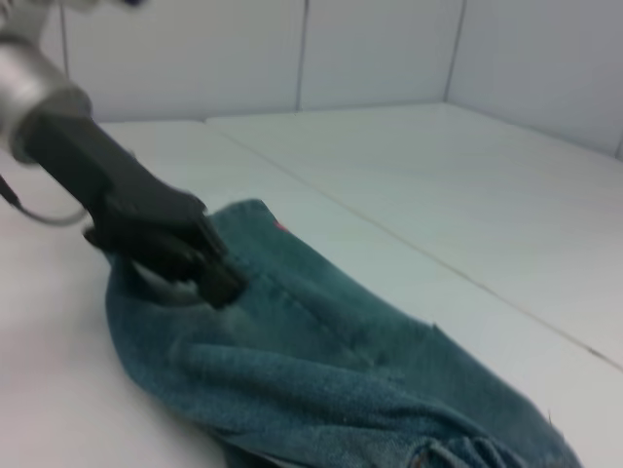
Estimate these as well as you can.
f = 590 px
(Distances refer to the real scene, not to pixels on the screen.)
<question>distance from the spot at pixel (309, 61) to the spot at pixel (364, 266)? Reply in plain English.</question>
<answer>Straight line: 23.3 in.</answer>
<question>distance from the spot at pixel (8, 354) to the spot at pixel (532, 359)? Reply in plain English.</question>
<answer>Straight line: 14.7 in.</answer>
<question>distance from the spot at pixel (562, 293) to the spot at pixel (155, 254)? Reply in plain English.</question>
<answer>Straight line: 14.9 in.</answer>
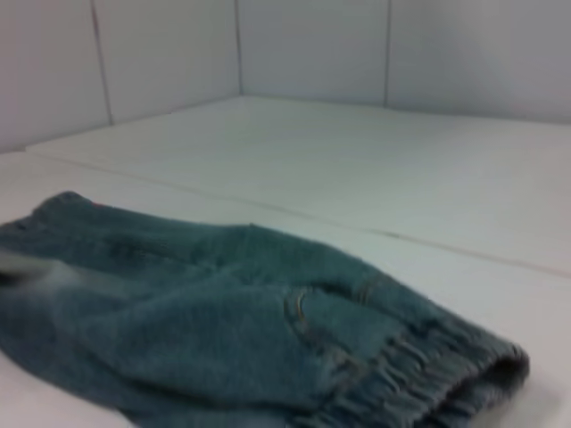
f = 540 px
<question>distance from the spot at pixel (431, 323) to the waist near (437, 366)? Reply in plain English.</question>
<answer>Straight line: 1.2 in.</answer>
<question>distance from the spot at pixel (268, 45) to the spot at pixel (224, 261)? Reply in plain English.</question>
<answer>Straight line: 36.5 in.</answer>
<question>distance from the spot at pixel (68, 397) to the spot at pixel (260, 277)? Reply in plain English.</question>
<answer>Straight line: 6.3 in.</answer>
